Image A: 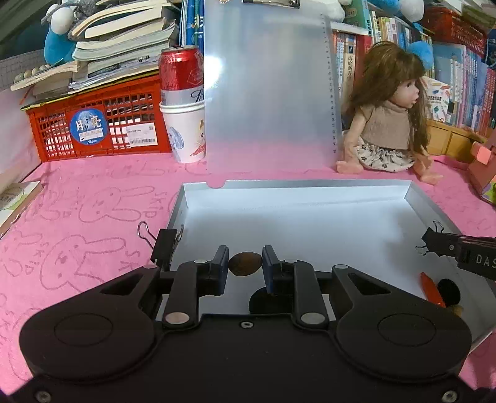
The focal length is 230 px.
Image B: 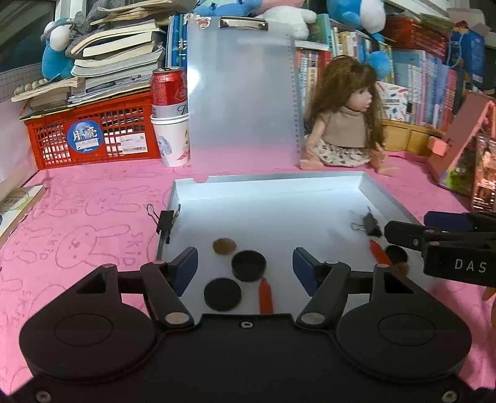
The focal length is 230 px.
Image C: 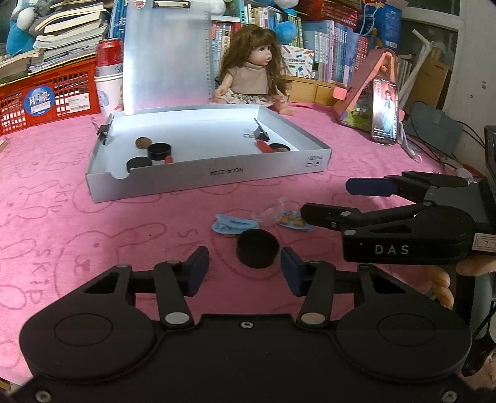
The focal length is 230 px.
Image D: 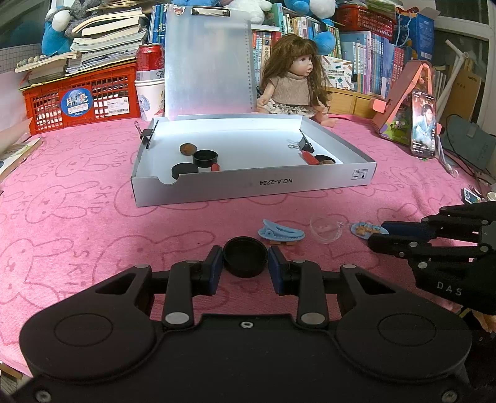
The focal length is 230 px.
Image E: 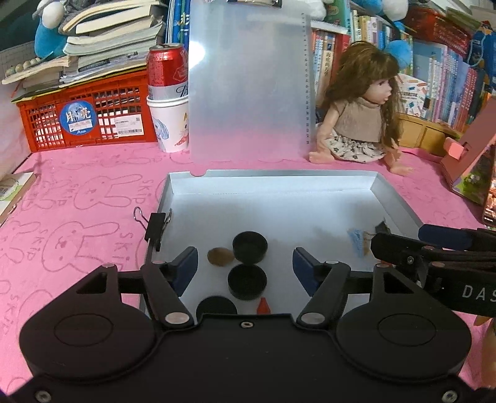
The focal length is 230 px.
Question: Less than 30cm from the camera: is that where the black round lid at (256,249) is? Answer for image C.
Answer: yes

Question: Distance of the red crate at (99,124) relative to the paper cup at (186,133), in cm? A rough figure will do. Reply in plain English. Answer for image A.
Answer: Between the paper cup at (186,133) and the red crate at (99,124), the distance is 21cm.

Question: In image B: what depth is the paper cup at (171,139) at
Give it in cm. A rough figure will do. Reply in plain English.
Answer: The camera's distance to the paper cup at (171,139) comes out to 39cm.

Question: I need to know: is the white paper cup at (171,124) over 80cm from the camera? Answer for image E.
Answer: no

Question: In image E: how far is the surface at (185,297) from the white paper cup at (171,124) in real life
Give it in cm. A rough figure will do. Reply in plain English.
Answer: The distance from the white paper cup at (171,124) to the surface at (185,297) is 28cm.

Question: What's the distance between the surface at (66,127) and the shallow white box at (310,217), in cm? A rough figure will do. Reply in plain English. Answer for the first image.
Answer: The straight-line distance between the surface at (66,127) and the shallow white box at (310,217) is 50cm.

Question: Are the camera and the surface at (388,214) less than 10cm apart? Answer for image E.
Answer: no

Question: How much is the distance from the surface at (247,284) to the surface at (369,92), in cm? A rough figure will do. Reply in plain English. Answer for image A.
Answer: The surface at (247,284) and the surface at (369,92) are 34cm apart.

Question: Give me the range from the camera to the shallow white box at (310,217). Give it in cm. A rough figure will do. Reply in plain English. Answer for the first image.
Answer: Relative to the camera, the shallow white box at (310,217) sits at a depth of 24cm.

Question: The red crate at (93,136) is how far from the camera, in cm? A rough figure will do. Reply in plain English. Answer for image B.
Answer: The red crate at (93,136) appears at a camera distance of 42cm.

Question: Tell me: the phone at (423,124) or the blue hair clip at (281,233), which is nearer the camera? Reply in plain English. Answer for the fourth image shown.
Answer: The nearer to the camera, of the phone at (423,124) and the blue hair clip at (281,233), is the blue hair clip.

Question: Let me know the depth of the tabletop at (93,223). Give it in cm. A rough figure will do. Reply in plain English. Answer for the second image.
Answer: From where the picture was taken, the tabletop at (93,223) is about 27cm away.

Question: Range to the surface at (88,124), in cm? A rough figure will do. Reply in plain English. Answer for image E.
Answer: From where the picture was taken, the surface at (88,124) is about 39cm away.

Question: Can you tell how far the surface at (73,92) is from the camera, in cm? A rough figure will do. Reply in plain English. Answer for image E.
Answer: The surface at (73,92) has a depth from the camera of 33cm.

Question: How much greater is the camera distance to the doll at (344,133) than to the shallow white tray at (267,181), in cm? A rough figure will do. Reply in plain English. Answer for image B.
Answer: The depth gap between the shallow white tray at (267,181) and the farther doll at (344,133) is 10cm.

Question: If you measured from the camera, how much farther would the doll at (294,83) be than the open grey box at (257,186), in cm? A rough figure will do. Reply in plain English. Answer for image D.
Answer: Along the viewing axis, the doll at (294,83) lies beyond the open grey box at (257,186) by 28cm.

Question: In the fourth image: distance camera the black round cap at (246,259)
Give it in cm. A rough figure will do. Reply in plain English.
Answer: The black round cap at (246,259) lies at roughly 16cm from the camera.

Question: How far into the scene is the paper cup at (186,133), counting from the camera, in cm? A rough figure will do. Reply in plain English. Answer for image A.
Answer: From the lens, the paper cup at (186,133) is about 33cm away.

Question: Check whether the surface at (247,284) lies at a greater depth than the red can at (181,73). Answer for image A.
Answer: no

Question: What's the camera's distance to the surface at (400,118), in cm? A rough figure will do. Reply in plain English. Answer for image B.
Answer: The estimated depth of the surface at (400,118) from the camera is 50cm.

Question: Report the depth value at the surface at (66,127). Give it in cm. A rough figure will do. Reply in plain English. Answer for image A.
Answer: From where the picture was taken, the surface at (66,127) is about 37cm away.

